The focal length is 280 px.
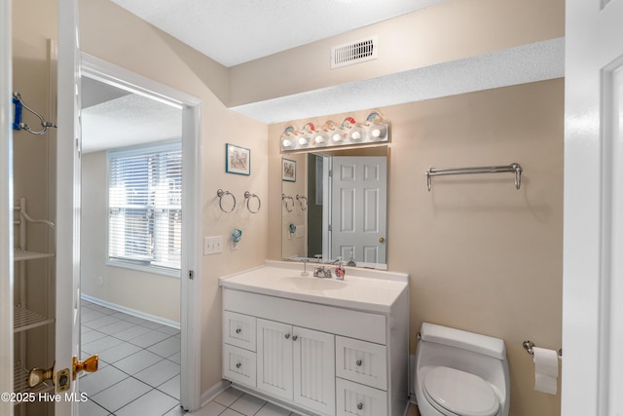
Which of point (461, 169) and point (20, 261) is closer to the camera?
point (20, 261)

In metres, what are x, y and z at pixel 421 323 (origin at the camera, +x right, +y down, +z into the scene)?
(0.78, 0.83, 2.02)

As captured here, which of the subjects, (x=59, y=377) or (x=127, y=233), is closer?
(x=59, y=377)

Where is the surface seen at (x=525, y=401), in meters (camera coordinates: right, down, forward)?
(1.32, 1.20, 1.75)

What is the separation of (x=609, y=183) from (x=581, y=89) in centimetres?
20

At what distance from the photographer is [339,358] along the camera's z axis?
66.4 inches

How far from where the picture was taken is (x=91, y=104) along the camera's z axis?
7.88 ft

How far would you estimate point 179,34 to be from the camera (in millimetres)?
1782

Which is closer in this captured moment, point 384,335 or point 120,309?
point 384,335

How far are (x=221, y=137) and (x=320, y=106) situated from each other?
790 mm

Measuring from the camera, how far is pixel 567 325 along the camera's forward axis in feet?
1.87

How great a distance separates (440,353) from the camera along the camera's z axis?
72.6 inches

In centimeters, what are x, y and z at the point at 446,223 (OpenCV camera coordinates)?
(93, 11, 195)

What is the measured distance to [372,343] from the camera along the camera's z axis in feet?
5.23

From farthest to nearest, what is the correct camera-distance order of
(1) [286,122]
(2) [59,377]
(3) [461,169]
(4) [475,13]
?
1. (1) [286,122]
2. (3) [461,169]
3. (4) [475,13]
4. (2) [59,377]

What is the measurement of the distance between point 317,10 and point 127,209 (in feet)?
11.8

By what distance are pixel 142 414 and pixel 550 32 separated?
3.22 m

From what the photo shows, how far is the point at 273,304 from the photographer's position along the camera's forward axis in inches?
74.8

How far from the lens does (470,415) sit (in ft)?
4.40

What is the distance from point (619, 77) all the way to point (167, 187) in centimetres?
379

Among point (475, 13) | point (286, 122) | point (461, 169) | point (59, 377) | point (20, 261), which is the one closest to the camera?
point (59, 377)

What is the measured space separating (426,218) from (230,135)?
63.5 inches

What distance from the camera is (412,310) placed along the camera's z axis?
204cm
